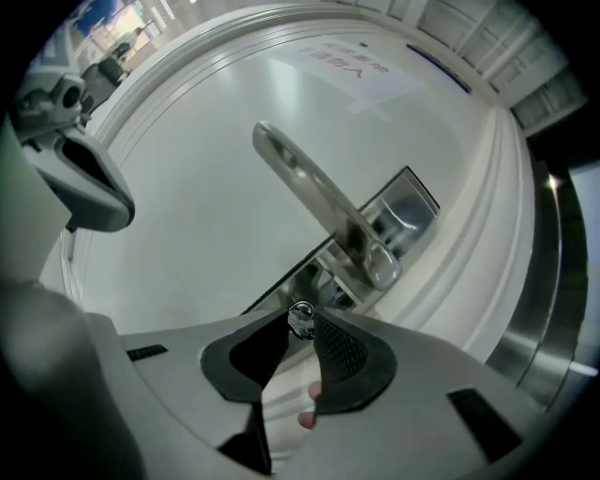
Looking at the picture, what's the actual width of the silver lever handle in cm? Answer: 2.1
Work out how far the silver lever handle is from the camera's viewpoint. Answer in cm. Answer: 7.3
